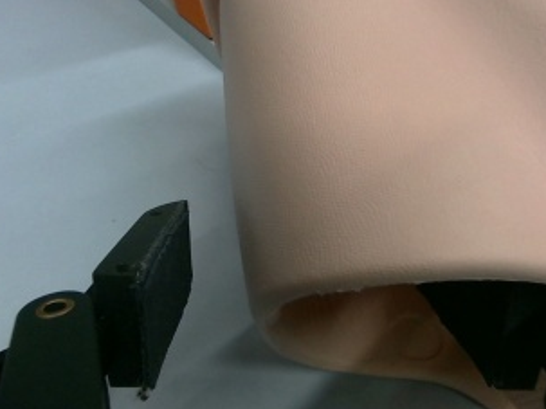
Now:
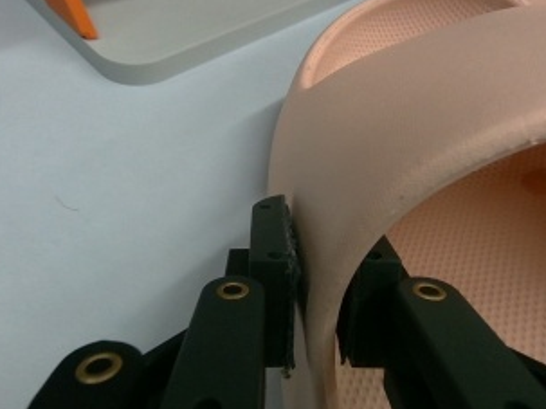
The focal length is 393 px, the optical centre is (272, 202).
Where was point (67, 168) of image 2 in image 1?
[202, 138]
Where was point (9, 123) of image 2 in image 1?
[151, 102]
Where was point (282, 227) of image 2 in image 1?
on the gripper
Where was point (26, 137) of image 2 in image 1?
[165, 113]
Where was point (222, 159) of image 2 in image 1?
hidden
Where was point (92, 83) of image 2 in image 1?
[214, 76]
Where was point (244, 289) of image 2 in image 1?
on the gripper
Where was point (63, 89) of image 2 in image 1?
[191, 79]
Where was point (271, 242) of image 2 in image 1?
on the gripper
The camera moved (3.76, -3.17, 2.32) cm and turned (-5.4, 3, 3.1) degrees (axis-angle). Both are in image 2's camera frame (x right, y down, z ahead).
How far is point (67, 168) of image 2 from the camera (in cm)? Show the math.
Match in image 1: (202, 138)
Lens distortion: small
With the camera's turn undone = (202, 138) rotated by (5.4, -3, -3.1) degrees = (174, 103)
Disparity in x = 174 - 67 = 107 px
Pixels from centre = 174 - 272 = -98 px
Depth = (focal length × move right - pixels from centre × move ahead) / disparity = (393 × 3.76 - (-98) × 2.32) / 107 = (1477.68 - (-227.36)) / 107 = 1705.04 / 107 = 15.9 cm
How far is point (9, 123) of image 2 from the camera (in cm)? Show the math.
Match in image 1: (151, 102)
Lens distortion: small
With the camera's turn undone = (151, 102) rotated by (5.4, -3, -3.1) degrees = (118, 67)
Disparity in x = 118 - 9 = 109 px
Pixels from centre = 118 - 272 = -154 px
Depth = (focal length × move right - pixels from centre × move ahead) / disparity = (393 × 3.76 - (-154) × 2.32) / 109 = (1477.68 - (-357.28)) / 109 = 1834.96 / 109 = 16.8 cm
